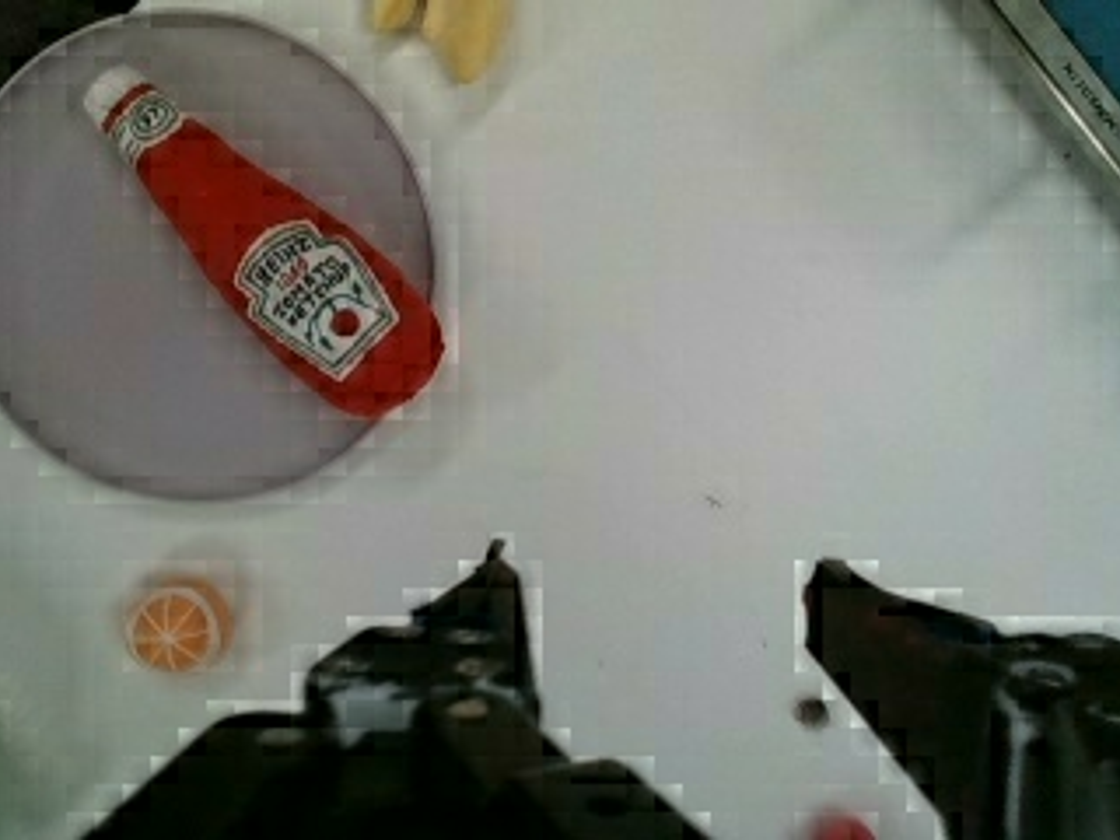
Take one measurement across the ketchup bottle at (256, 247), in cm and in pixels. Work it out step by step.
Physical size: about 22.8 cm
Endpoints: (88, 113), (425, 382)
Apparent size = sqrt((425 - 88)^2 + (382 - 113)^2) = 431 px
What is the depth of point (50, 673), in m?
0.566
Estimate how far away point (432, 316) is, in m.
0.532
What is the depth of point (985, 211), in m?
0.577
